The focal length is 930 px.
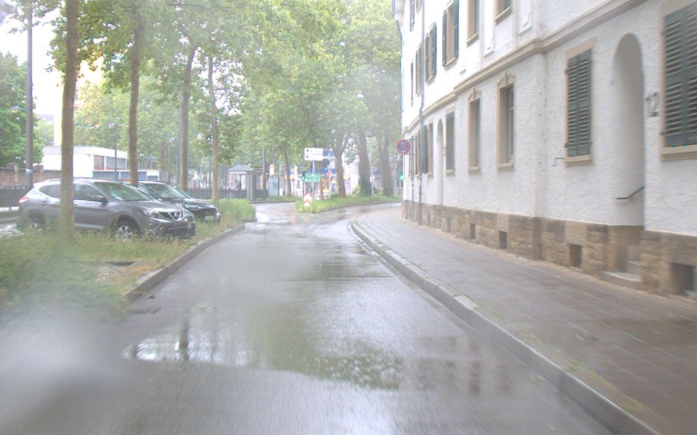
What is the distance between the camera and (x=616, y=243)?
13.5 metres

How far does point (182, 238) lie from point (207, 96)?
27.5 m

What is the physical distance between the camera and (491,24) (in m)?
20.4

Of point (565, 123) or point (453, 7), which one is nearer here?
point (565, 123)

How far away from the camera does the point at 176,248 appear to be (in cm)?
1930

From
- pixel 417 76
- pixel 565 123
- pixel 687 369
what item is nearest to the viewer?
pixel 687 369

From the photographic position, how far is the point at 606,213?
13.8 metres

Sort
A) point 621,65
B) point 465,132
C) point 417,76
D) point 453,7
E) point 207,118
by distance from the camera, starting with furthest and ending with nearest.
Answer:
point 207,118
point 417,76
point 453,7
point 465,132
point 621,65

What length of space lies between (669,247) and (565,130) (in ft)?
15.7

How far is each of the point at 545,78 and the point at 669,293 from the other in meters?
6.23

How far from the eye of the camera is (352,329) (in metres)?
10.5

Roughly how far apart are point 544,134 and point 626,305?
6.40 m

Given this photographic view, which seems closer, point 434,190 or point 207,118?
point 434,190

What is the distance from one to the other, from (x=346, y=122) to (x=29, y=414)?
214ft

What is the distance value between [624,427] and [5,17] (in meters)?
26.4

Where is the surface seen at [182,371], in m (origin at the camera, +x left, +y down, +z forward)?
(1.52, 1.34, 8.50)

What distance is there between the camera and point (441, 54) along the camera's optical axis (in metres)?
28.4

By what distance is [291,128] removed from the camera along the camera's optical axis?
7228 centimetres

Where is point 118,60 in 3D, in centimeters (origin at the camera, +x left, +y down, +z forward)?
(766, -499, 3060)

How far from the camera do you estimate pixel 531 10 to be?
17.1m

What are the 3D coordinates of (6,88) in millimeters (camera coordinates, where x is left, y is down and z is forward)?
(27135, -9737, 72582)

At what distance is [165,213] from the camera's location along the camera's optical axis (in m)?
21.6

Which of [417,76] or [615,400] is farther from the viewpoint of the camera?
[417,76]
